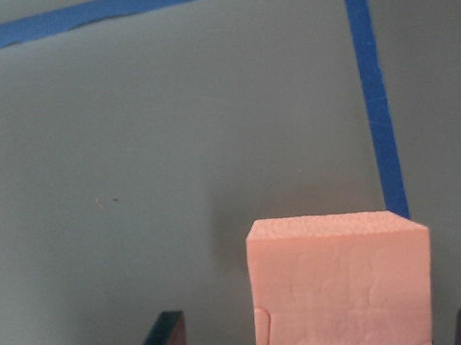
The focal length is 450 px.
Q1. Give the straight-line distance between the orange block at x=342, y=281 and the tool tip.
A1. From the fingertips, the distance to the orange block comes to 2.5 centimeters.

